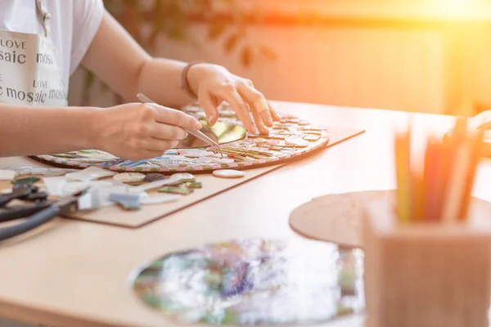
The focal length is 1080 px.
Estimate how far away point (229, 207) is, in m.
1.324
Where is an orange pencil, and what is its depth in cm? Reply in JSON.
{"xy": [458, 180], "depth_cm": 97.2}
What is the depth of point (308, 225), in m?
1.237
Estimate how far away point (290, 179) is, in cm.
145.8
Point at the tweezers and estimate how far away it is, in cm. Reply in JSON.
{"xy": [193, 133], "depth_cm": 149.4}
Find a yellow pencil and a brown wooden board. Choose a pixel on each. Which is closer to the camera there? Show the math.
Yellow pencil: pixel (403, 175), depth ≈ 97.4 cm
Brown wooden board: pixel (195, 196), depth ≈ 135.1 cm
Compare the depths: 97.4 < 135.1
Closer to the camera: yellow pencil
